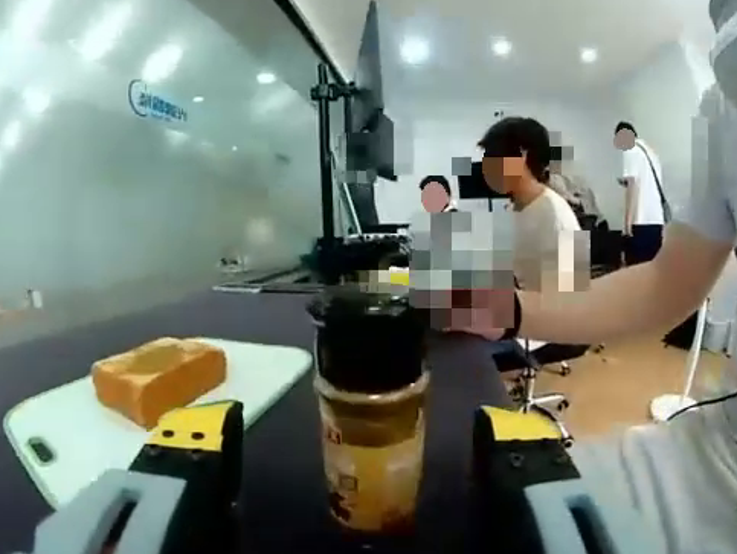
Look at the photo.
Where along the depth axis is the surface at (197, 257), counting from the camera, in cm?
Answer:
88.1 cm
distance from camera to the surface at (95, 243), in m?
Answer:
0.502 m
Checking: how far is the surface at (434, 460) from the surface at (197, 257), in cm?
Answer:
92.8 cm
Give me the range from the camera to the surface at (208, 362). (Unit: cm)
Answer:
23.6 cm
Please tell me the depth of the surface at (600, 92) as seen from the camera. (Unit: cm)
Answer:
204.6 cm
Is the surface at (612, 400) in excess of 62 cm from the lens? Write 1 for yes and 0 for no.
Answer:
1
